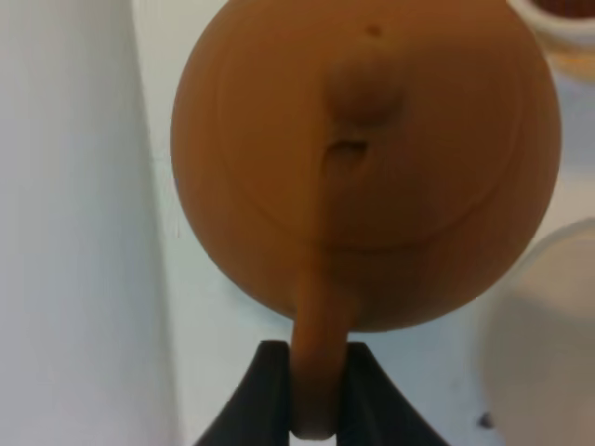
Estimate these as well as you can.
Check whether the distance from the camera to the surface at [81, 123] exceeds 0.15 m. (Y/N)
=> Y.
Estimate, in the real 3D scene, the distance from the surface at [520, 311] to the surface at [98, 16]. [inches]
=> 11.5 in.
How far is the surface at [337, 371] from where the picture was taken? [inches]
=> 3.8 in.
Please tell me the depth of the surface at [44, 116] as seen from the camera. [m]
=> 0.350 m.
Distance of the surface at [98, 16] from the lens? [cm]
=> 34.8 cm.
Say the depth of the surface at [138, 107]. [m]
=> 0.340 m.
